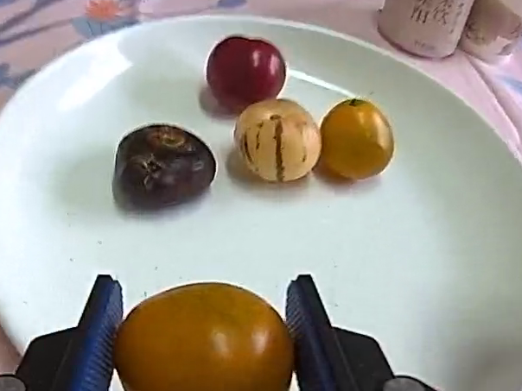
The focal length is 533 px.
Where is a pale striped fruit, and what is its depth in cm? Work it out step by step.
Position in the image: (277, 140)
Opposite edges: (233, 140), (320, 140)
Size in the image = 320 − 233 = 87 px
True size ≈ 3.9 cm
Depth = focal length × true size / size in the image = 533 × 3.9 / 87 = 23.9 cm
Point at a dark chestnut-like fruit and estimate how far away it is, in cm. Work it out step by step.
Position in the image: (163, 165)
Opposite edges: (114, 165), (215, 171)
Size in the image = √((215 − 114)² + (171 − 165)²) = 101 px
True size ≈ 4.3 cm
Depth = focal length × true size / size in the image = 533 × 4.3 / 101 = 22.7 cm
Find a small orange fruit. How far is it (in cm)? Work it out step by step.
Position in the image: (356, 136)
Opposite edges: (354, 182), (360, 98)
Size in the image = √((360 − 354)² + (182 − 98)²) = 84 px
True size ≈ 4.0 cm
Depth = focal length × true size / size in the image = 533 × 4.0 / 84 = 25.4 cm
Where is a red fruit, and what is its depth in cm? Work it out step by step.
Position in the image: (245, 72)
Opposite edges: (206, 86), (280, 54)
Size in the image = √((280 − 206)² + (86 − 54)²) = 81 px
True size ≈ 4.2 cm
Depth = focal length × true size / size in the image = 533 × 4.2 / 81 = 27.6 cm
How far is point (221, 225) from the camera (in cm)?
22.8
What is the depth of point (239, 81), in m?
0.265
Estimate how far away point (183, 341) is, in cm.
9.6
